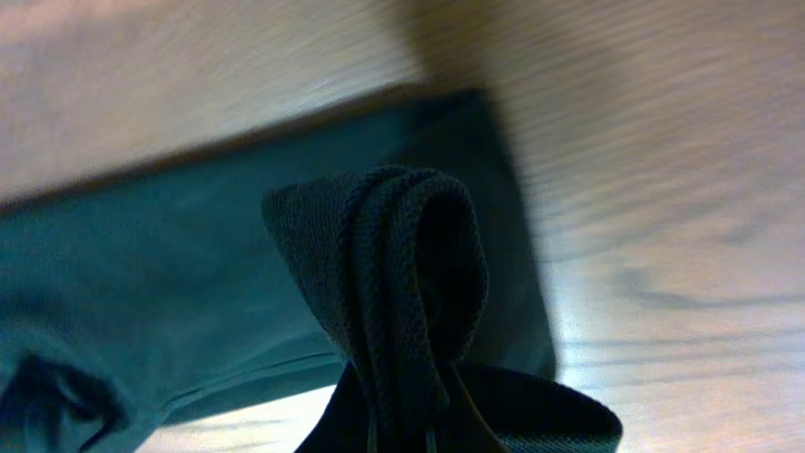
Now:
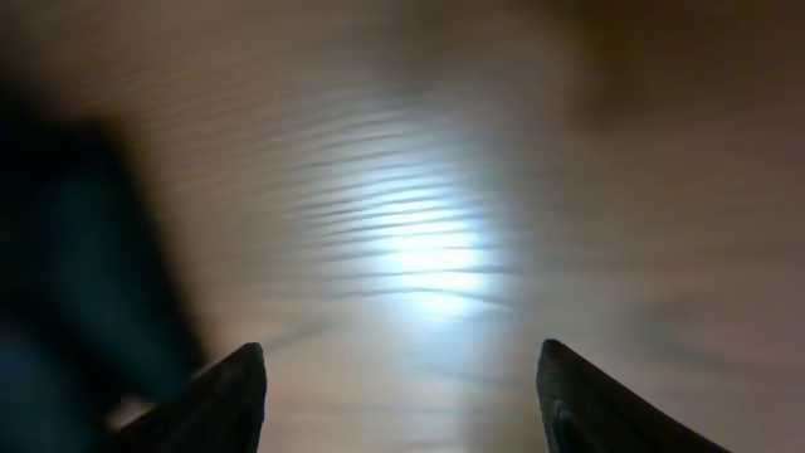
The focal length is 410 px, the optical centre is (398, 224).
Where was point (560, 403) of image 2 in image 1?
on the gripper
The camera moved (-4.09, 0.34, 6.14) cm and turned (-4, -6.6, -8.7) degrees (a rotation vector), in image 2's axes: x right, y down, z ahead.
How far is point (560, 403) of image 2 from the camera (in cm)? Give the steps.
In image 1: it moves with the camera, so can't triangulate
Estimated depth ≈ 7.9 cm
